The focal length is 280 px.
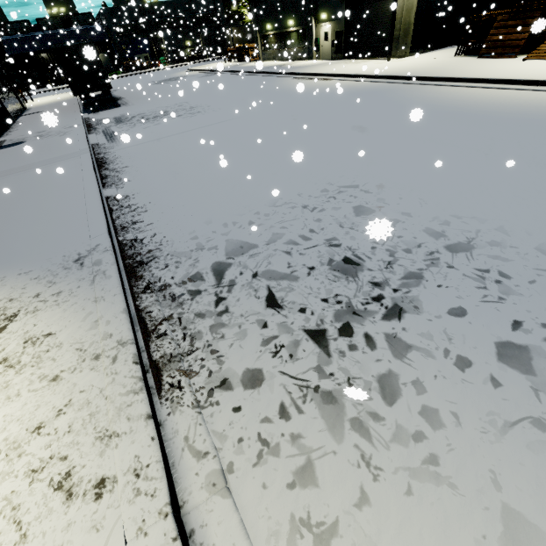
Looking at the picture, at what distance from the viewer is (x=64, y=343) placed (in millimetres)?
3490

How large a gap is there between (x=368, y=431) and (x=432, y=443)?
1.73 feet

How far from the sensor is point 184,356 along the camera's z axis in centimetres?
344

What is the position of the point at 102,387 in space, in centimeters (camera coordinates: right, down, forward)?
(-180, 121, 295)

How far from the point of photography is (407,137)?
8.35 meters

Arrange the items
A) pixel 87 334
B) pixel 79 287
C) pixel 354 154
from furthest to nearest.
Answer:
pixel 354 154, pixel 79 287, pixel 87 334

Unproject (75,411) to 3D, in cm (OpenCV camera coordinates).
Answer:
(-198, 138, 279)

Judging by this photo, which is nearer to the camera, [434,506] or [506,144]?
[434,506]

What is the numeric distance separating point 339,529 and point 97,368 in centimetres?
281

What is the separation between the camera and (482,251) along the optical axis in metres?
4.22

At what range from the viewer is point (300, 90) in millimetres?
5797

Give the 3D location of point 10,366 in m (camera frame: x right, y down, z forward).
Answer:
(-3.11, 1.11, 3.31)

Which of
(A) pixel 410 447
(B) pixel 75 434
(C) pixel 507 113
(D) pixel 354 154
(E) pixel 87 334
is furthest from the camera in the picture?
(C) pixel 507 113

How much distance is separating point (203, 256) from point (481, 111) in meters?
10.6

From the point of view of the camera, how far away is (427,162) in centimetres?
682

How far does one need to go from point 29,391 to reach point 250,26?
56.5 metres

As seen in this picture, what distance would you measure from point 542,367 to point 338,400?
81.1 inches

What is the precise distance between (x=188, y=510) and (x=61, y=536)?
2.96 ft

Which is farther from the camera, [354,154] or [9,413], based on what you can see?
[354,154]

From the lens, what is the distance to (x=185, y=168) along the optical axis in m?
8.71

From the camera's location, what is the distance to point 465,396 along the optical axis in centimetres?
271

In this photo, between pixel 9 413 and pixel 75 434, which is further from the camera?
pixel 9 413

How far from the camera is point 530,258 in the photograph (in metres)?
3.99
